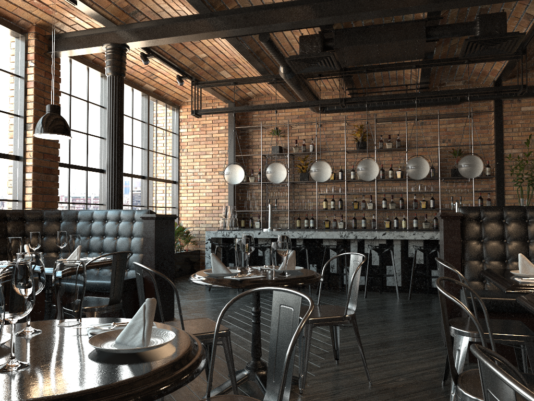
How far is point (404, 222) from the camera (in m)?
8.645
